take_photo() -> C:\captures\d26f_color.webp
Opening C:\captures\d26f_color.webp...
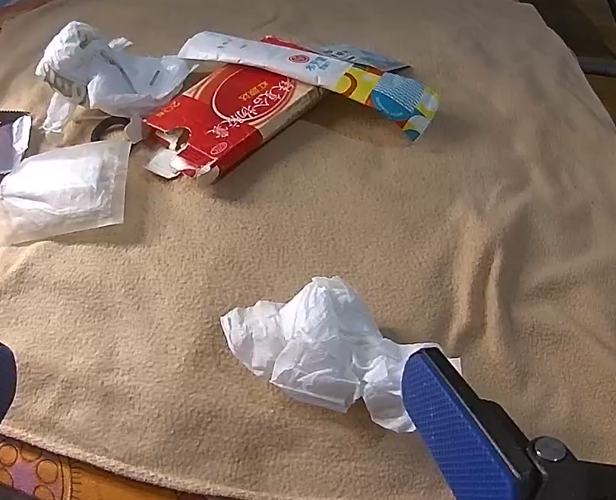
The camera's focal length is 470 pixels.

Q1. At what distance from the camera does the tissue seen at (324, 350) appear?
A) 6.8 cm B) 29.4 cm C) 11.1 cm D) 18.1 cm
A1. D

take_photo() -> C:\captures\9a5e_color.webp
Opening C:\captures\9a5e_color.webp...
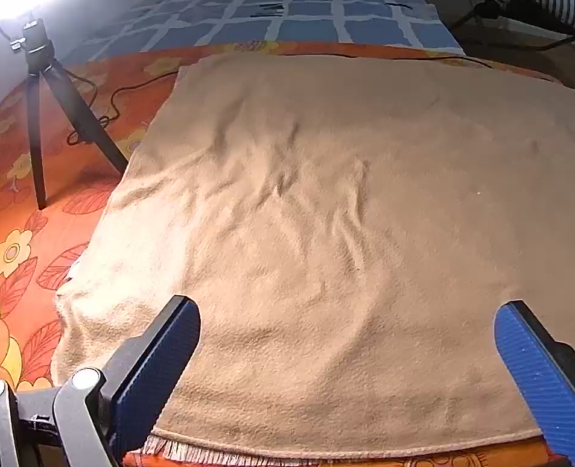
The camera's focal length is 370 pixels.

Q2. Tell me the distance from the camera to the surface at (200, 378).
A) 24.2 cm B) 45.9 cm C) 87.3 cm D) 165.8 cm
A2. A

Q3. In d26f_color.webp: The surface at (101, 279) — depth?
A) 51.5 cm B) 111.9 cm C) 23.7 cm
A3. C

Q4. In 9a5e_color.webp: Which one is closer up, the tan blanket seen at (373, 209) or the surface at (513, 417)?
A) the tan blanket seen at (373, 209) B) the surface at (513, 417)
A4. B

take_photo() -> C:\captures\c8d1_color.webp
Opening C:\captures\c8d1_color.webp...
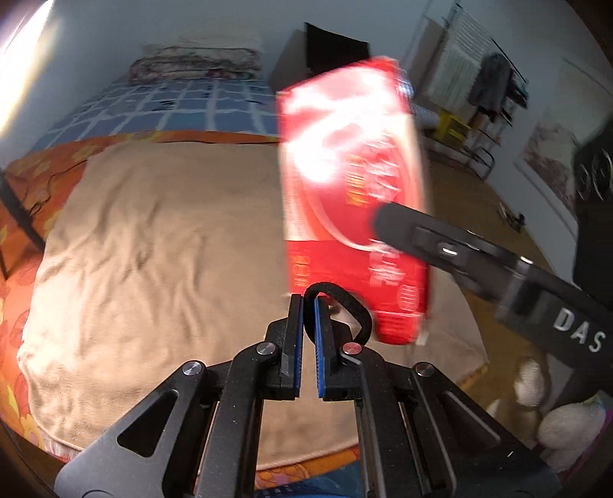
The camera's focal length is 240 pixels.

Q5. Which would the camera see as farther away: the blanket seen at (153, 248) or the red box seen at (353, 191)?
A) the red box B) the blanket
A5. B

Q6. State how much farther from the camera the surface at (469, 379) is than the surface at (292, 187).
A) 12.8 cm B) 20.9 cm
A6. A

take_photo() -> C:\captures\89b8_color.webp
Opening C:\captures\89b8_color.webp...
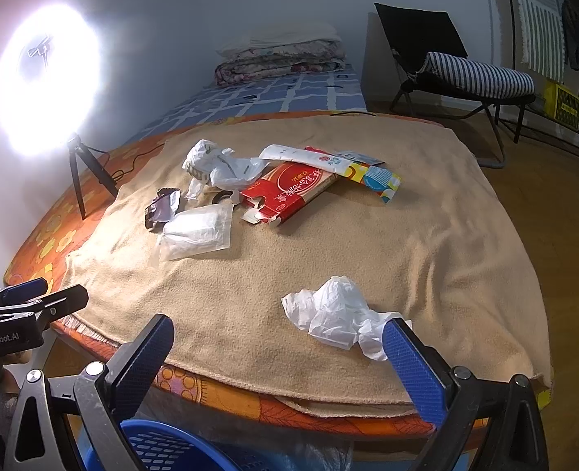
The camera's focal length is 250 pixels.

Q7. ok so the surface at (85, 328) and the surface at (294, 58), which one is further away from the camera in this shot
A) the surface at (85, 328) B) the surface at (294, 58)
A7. B

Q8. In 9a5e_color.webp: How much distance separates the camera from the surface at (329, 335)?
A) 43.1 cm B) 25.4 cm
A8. B

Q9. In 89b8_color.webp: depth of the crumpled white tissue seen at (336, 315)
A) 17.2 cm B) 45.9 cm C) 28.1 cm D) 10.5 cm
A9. A

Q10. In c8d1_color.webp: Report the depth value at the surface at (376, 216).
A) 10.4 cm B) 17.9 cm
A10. A

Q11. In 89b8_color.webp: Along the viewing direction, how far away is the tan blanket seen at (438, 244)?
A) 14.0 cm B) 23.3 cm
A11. B

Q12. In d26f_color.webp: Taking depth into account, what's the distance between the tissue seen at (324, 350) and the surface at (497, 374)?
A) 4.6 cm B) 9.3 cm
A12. B

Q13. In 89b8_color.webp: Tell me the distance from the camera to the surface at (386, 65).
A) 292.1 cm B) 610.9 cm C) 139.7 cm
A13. C

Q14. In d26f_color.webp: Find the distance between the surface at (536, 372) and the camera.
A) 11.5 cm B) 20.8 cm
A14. B

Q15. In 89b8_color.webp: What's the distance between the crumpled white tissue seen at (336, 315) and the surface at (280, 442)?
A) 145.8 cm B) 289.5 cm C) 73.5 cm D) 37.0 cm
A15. D

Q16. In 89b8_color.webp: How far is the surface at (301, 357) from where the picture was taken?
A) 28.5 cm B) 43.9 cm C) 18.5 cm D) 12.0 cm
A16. C

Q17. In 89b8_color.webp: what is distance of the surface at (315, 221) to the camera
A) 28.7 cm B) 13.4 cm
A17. A

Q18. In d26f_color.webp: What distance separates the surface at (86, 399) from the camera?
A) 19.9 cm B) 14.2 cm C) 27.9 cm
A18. A

